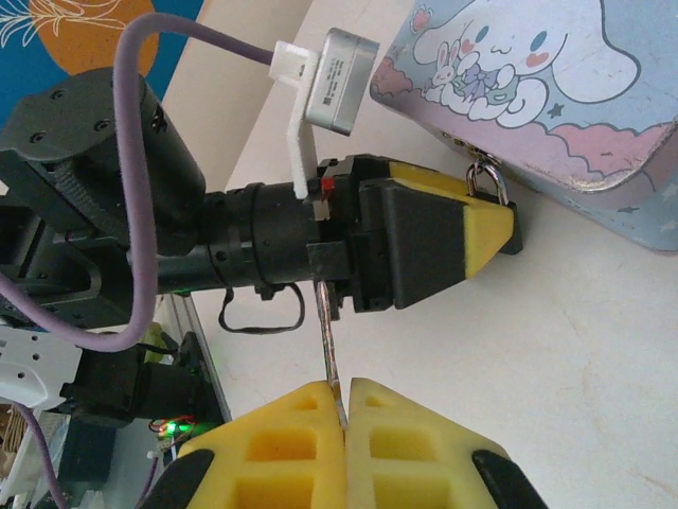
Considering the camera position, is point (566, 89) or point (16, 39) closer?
point (566, 89)

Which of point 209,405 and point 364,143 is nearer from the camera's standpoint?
point 364,143

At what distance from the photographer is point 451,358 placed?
0.777 ft

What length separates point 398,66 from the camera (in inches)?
9.33

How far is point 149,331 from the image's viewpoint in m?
0.669

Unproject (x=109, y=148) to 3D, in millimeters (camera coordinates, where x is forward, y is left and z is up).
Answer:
(154, 85, 39)

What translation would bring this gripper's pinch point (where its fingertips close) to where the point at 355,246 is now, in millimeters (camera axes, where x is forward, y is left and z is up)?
(100, -7, 37)

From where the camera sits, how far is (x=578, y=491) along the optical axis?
0.555ft

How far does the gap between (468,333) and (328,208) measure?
11.0 centimetres

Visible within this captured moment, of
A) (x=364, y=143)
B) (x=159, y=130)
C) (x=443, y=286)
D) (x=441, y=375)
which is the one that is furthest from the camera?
(x=364, y=143)

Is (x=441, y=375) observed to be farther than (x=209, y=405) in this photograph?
No

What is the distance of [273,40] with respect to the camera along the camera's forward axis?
27.07 inches

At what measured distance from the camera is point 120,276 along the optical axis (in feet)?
0.730

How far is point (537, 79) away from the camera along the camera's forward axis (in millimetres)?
157

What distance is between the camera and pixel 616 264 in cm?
18.4

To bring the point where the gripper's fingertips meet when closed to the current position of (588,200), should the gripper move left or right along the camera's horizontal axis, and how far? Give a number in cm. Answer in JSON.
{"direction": "right", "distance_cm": 8.0}

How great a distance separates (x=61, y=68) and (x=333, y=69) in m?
0.584

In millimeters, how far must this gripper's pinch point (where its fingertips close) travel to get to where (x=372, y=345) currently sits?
202

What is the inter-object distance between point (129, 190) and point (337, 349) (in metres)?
0.219

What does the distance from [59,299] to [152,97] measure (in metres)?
0.124

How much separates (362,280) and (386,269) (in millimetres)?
13

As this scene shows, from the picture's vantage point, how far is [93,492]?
2.201 feet

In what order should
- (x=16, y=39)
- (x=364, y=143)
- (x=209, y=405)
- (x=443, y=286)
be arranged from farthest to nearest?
(x=16, y=39)
(x=209, y=405)
(x=364, y=143)
(x=443, y=286)

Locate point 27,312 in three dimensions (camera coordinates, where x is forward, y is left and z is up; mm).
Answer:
(192, 144, -27)

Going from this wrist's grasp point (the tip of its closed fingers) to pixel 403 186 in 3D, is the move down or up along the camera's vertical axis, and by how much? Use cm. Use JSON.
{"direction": "up", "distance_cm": 6.3}

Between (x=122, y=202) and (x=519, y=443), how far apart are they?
0.678 ft

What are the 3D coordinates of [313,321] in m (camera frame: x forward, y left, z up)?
(0.359, 0.021, -0.058)
